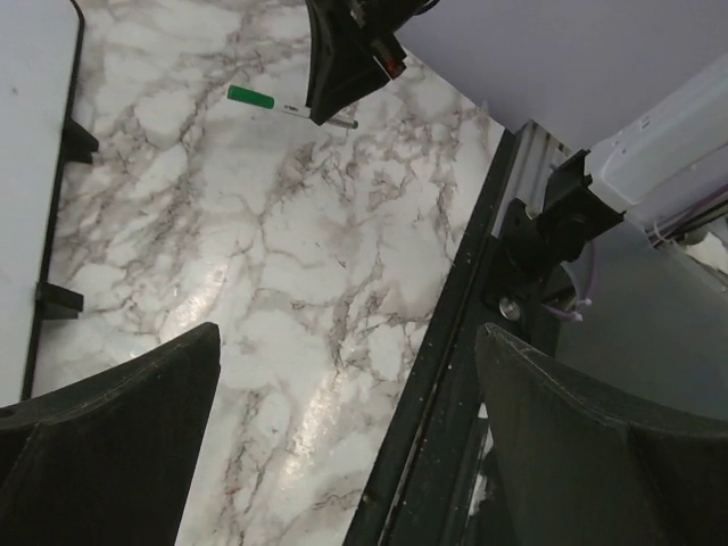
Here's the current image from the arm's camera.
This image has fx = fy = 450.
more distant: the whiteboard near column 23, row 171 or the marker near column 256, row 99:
the marker
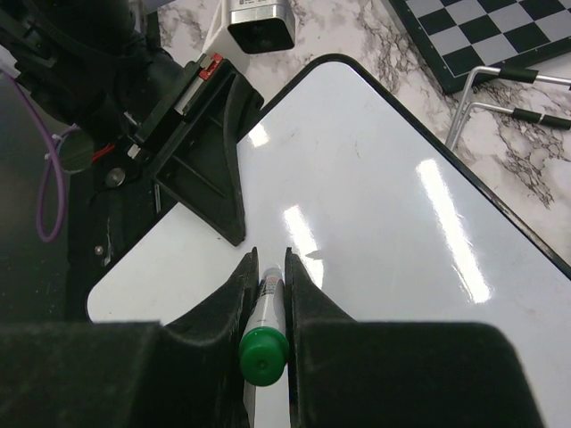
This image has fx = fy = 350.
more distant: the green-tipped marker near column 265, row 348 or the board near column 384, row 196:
the board
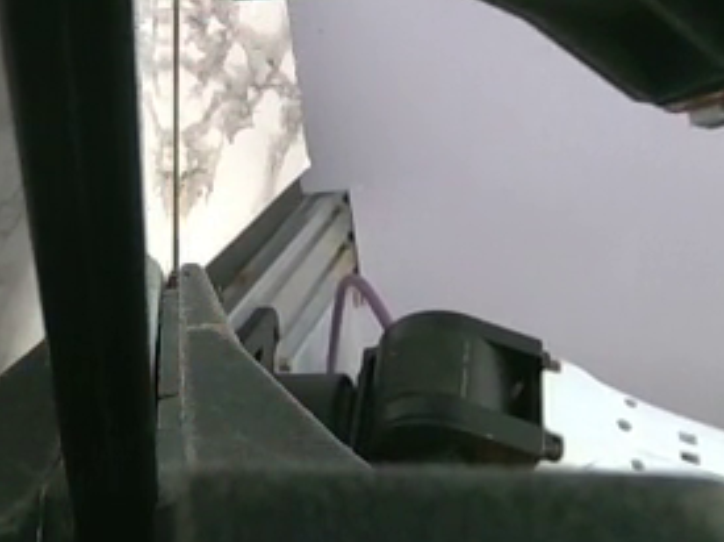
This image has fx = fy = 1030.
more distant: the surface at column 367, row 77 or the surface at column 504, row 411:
the surface at column 367, row 77
